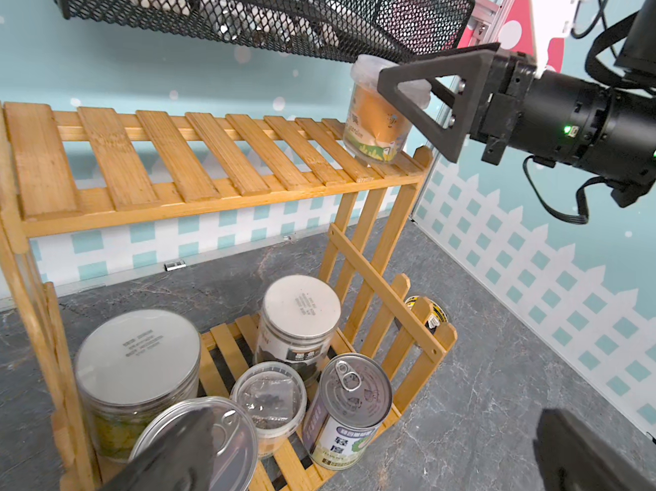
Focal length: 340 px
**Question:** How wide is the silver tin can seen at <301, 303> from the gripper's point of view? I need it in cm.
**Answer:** 7.7 centimetres

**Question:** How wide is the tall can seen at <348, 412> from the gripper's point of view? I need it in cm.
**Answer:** 6.5 centimetres

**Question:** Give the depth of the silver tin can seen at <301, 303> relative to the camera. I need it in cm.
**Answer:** 36.3 centimetres

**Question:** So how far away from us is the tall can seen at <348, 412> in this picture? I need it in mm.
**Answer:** 310 millimetres

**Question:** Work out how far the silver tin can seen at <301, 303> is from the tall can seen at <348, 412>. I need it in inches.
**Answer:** 4.5 inches

